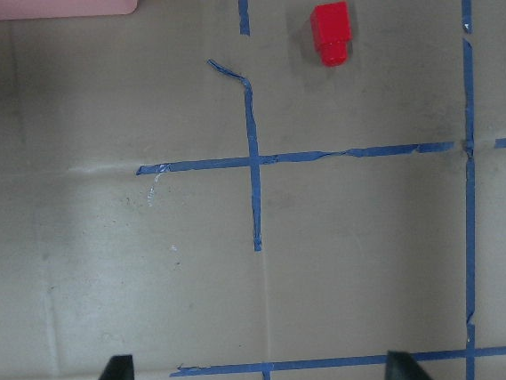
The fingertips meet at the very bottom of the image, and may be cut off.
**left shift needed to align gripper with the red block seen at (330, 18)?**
no

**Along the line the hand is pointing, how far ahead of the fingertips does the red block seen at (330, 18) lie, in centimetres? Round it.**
approximately 28 centimetres

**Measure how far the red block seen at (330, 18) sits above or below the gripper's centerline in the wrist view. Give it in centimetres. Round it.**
up by 22 centimetres

